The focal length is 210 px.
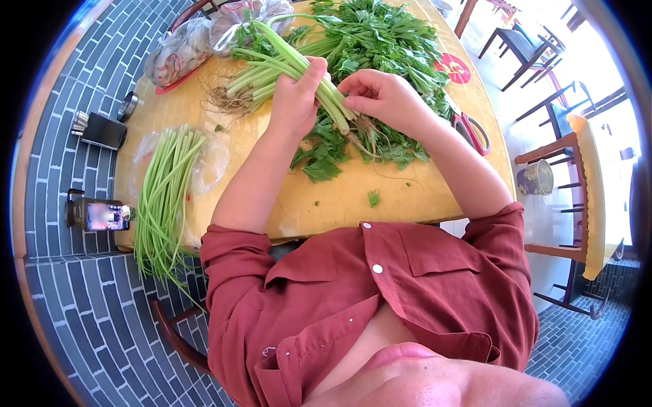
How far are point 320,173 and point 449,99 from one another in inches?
11.98

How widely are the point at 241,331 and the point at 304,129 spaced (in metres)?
0.26

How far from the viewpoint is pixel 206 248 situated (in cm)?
27.0

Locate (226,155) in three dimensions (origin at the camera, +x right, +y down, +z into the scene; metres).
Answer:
(-0.202, -0.103, 0.370)

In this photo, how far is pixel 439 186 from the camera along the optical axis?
339 millimetres

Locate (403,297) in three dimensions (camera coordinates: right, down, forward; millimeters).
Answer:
(80, 96, 196)

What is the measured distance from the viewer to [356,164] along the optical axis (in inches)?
13.89

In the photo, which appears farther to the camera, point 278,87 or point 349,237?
point 349,237

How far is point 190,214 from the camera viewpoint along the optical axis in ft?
1.26

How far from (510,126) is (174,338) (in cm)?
201.6

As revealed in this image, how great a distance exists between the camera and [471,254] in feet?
0.75

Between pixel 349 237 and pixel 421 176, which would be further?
pixel 421 176

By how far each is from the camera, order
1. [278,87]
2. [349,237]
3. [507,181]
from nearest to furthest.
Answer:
[278,87], [349,237], [507,181]

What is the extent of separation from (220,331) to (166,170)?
375 millimetres

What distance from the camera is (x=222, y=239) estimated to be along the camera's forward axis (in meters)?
0.27

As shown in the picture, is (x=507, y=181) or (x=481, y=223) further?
(x=507, y=181)

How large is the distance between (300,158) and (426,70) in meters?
0.30

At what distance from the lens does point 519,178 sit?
882 mm

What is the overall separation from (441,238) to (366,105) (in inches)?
8.08

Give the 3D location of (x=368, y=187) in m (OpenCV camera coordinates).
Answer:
(0.069, -0.034, 0.350)

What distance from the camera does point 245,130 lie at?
38.3 centimetres

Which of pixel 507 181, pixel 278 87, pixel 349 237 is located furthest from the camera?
pixel 507 181

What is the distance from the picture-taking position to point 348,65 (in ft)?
0.93
